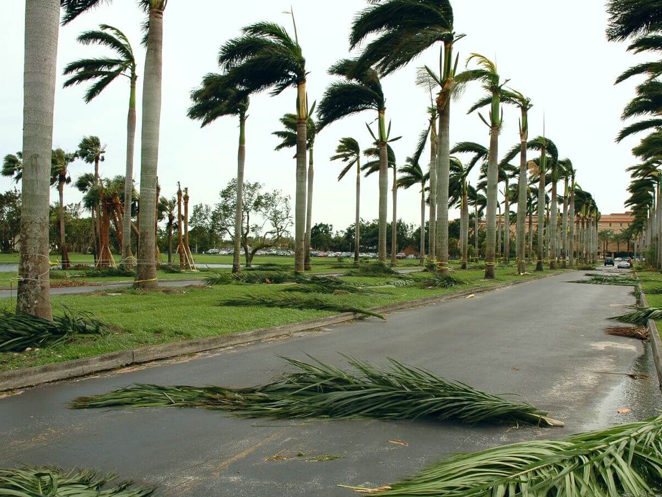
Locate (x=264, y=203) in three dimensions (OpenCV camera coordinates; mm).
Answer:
(-5358, -3593, 47132)

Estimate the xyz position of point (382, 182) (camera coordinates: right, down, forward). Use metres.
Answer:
(3.10, -3.95, 34.97)

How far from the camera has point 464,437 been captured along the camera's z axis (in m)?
4.87

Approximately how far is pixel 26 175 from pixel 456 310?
10.3 meters

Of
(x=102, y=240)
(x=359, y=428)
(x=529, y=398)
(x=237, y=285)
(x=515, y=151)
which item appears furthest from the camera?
(x=515, y=151)

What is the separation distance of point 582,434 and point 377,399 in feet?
6.42

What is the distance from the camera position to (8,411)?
571 cm

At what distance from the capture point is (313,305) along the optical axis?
13.4 metres

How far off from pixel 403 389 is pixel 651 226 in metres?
70.3

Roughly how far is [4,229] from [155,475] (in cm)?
8318

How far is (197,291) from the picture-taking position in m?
16.6

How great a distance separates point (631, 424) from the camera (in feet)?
14.6

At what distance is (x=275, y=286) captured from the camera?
19.1 meters

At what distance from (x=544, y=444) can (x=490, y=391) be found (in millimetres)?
2404

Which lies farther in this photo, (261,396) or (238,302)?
(238,302)

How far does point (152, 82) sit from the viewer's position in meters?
15.1

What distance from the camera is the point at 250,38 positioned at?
22.5m

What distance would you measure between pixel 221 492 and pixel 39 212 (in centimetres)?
667

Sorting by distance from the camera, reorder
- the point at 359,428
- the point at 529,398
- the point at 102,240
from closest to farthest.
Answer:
the point at 359,428 < the point at 529,398 < the point at 102,240

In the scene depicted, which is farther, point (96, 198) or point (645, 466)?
point (96, 198)

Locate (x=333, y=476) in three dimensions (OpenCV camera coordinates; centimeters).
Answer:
(2, 159, 402)

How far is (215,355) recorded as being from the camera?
8632 mm

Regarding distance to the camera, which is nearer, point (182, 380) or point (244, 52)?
point (182, 380)
